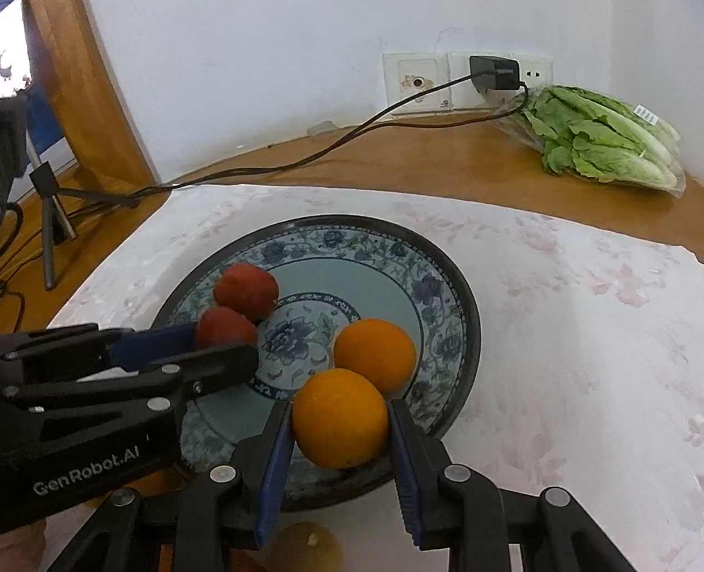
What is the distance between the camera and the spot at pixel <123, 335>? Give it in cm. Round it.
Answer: 13 cm
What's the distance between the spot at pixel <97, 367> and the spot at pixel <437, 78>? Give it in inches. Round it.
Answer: 18 in
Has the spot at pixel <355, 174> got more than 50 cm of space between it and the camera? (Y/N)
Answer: N
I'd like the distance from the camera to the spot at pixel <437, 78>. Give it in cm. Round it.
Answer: 38 cm
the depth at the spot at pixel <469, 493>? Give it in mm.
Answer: 64 mm
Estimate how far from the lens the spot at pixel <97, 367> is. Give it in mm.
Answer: 123 mm
